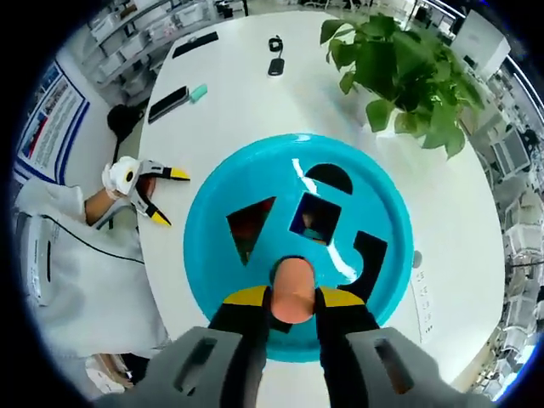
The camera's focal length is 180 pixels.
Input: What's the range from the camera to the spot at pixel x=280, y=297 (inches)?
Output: Looks like 3.8 in.
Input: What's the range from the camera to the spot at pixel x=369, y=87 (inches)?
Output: Looks like 10.1 in.
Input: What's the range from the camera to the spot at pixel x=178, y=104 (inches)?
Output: Looks like 16.3 in.
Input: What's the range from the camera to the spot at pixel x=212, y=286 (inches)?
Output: Looks like 5.0 in.
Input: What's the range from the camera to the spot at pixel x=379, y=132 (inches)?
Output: Looks like 14.4 in.
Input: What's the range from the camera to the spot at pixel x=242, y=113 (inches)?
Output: Looks like 15.8 in.
